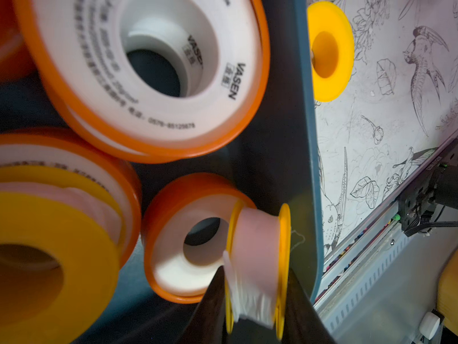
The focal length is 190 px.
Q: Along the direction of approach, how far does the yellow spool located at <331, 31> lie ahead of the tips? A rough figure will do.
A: 9 centimeters
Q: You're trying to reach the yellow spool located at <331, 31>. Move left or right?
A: right
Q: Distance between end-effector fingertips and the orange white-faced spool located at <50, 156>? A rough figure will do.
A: 10 centimeters
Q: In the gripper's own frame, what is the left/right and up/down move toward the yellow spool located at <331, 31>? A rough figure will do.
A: 5 centimeters to the right, then 11 centimeters up
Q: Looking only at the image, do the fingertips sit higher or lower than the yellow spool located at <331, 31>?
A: lower
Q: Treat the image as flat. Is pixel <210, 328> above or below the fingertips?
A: below
